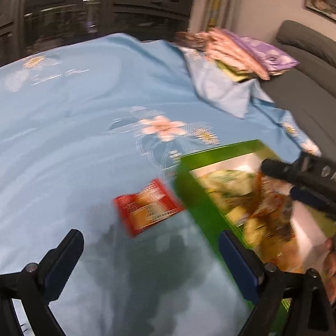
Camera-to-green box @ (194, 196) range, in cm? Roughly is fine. 21
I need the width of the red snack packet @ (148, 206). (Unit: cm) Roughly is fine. 5
